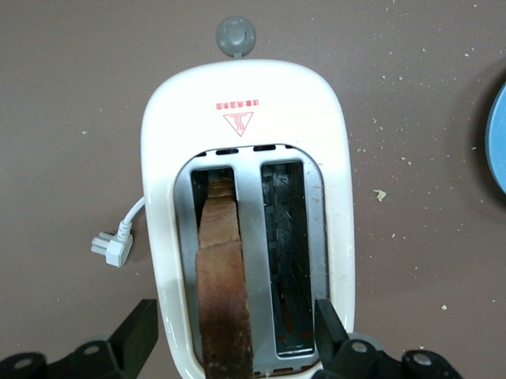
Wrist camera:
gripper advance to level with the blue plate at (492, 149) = 17.4 centimetres.
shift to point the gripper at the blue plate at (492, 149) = 26.7 centimetres right, then 9.4 centimetres up.
